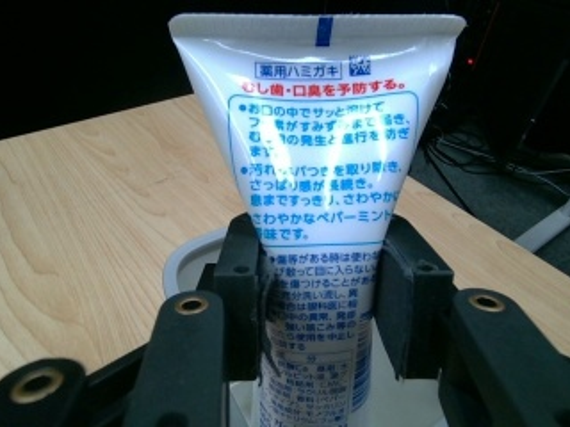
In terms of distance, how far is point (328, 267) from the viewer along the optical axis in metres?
0.085

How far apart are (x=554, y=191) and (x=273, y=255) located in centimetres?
194.8

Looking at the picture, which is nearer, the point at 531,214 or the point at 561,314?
the point at 561,314

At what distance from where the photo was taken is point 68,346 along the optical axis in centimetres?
25.0

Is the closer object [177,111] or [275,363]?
[275,363]

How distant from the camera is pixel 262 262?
84 mm

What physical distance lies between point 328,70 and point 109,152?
393 mm

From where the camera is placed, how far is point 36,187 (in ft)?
1.189

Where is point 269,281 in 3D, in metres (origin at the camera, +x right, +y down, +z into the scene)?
(-0.003, 0.015, 0.084)

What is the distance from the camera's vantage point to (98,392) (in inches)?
2.38

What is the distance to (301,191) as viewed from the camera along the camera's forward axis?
0.083 metres

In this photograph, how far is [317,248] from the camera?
0.278ft

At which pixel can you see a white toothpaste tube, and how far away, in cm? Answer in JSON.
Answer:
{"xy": [326, 178], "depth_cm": 8.2}

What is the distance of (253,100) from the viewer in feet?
0.265

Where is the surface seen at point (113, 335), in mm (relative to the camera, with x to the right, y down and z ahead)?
(-115, 82, 259)

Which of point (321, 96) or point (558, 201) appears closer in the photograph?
point (321, 96)

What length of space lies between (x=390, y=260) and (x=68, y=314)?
0.261m
